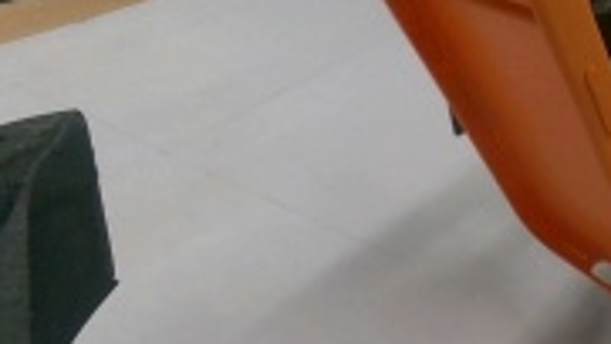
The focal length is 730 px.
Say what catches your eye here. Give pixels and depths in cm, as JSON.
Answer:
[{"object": "case", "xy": [514, 48], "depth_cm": 17.4}]

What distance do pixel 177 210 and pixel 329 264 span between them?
0.231 feet

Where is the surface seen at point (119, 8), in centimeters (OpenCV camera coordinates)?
(-12.9, -11.7, 55.4)

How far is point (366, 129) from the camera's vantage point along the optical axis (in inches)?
15.37

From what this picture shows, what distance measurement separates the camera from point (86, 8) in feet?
1.797

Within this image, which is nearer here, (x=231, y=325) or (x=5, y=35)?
(x=231, y=325)

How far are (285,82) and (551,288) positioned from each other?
0.688 feet

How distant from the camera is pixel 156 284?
0.280 meters

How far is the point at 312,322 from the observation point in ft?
0.866

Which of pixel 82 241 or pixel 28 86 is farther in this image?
pixel 28 86

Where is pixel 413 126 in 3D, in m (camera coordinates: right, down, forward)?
(0.060, -0.025, 0.396)

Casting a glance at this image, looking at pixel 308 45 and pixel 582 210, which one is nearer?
pixel 582 210

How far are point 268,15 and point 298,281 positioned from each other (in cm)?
28.3

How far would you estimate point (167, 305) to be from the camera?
0.887 ft

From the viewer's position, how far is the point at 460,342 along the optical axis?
257mm

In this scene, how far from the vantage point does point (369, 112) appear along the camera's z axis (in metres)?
0.406

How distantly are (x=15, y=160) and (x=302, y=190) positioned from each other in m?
0.260

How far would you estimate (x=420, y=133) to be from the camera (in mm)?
391
